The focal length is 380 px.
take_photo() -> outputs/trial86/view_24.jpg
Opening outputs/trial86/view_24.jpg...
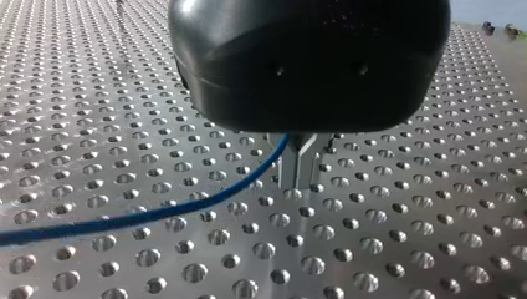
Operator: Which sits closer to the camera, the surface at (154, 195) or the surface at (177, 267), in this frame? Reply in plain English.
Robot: When the surface at (154, 195) and the surface at (177, 267) are compared by distance to the camera, the closer is the surface at (177, 267).
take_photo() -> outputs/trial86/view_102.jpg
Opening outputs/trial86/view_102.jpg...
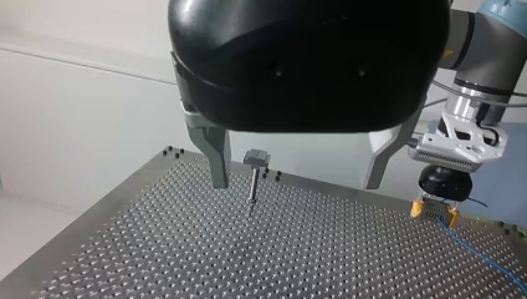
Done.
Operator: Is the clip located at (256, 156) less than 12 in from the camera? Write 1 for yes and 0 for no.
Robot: 0
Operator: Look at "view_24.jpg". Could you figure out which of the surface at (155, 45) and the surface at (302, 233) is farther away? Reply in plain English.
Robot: Between the surface at (155, 45) and the surface at (302, 233), the one lying at greater depth is the surface at (155, 45).
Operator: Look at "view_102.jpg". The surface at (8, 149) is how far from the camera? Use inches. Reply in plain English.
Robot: From the lens, the surface at (8, 149) is about 63.5 in away.
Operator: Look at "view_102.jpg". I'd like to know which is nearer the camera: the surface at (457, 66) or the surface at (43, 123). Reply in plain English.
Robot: Measured from the camera, the closer of the surface at (457, 66) and the surface at (43, 123) is the surface at (457, 66).
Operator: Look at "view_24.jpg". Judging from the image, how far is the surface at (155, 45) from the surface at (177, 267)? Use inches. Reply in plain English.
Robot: From the surface at (155, 45) to the surface at (177, 267) it is 11.7 in.
